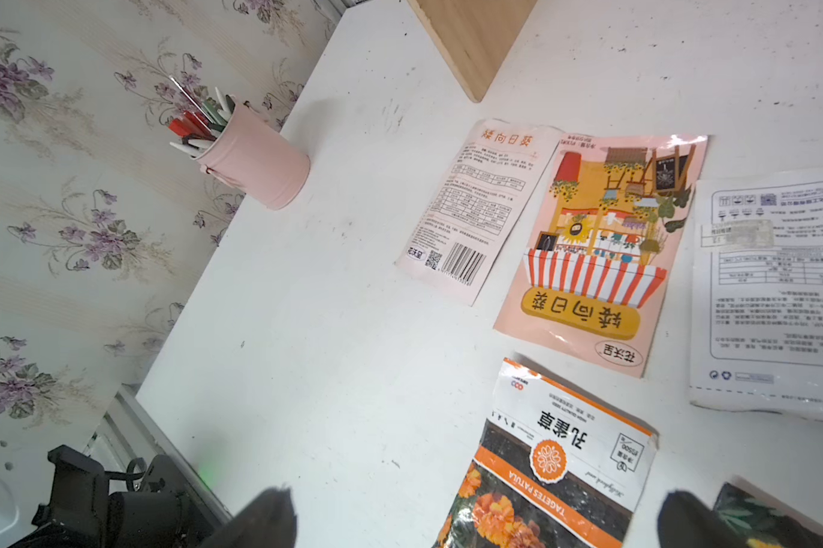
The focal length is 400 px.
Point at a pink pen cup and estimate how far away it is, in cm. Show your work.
Pixel: (253, 161)
Opposite edges: (236, 188), (279, 134)
Size in the image = sqrt((279 - 236)^2 + (188 - 134)^2) = 69 px
Real size: about 8.7 cm
Distance from the camera = focal length * real size / size in the image = 400 * 8.7 / 69 = 50.4 cm
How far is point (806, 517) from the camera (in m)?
0.20
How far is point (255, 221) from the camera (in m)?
0.60
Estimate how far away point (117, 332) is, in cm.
60.7
